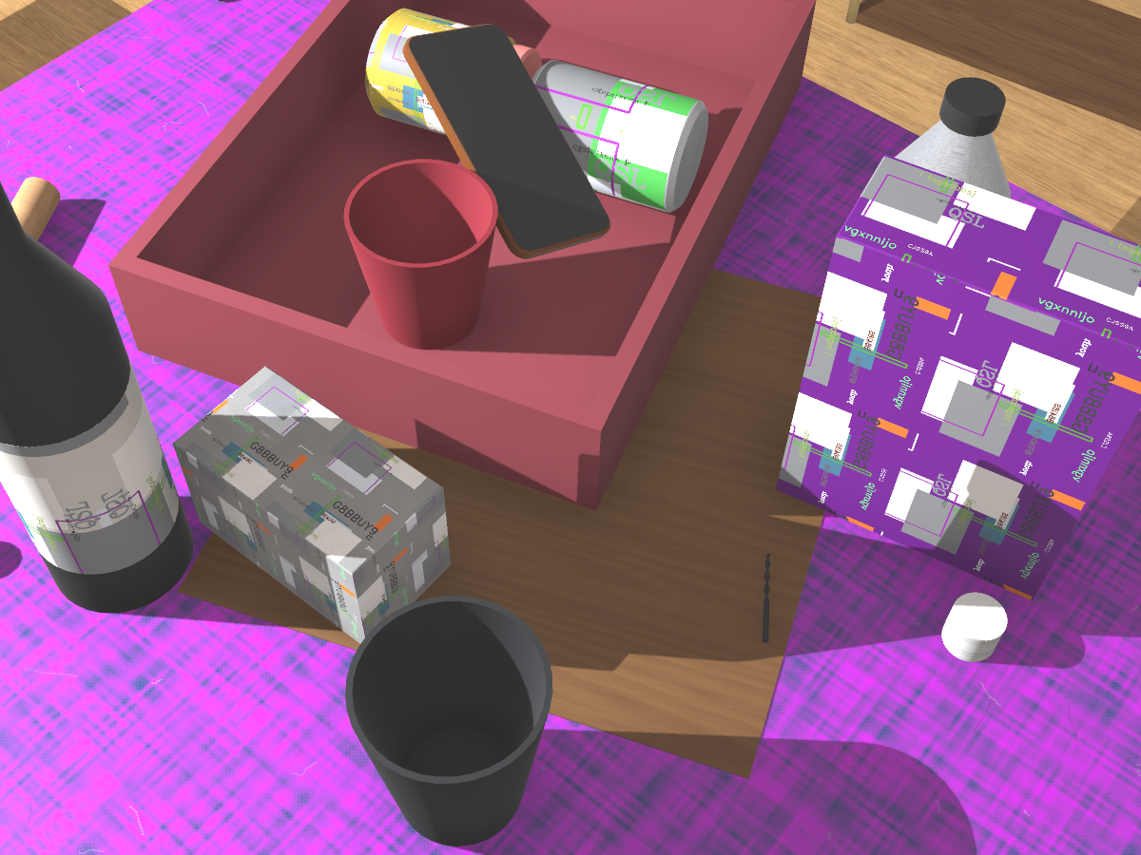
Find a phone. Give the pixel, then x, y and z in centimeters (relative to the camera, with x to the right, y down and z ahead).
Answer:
(507, 138), at (-3.9, -17.7, 86.0)

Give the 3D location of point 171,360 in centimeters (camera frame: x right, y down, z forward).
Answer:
(-24.1, -4.0, 84.8)

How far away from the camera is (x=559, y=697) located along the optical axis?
72.1 centimetres

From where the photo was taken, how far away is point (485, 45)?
2.898 feet

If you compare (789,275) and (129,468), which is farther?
(789,275)

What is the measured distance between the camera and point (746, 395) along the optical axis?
842mm

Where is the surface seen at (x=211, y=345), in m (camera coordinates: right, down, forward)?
(-0.209, -0.048, 0.817)

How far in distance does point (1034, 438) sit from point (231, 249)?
51.0cm

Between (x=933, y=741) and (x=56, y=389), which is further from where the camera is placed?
(x=933, y=741)

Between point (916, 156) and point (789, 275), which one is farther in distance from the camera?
point (789, 275)

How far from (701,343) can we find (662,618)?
19.6 cm

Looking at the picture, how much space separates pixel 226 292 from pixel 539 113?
0.761 ft

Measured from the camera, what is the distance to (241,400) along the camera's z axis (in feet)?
2.419

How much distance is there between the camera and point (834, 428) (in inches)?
29.01

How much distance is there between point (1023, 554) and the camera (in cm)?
73.5

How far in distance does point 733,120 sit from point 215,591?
1.607 ft

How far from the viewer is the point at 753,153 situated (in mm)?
912

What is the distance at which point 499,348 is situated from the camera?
85.7 centimetres
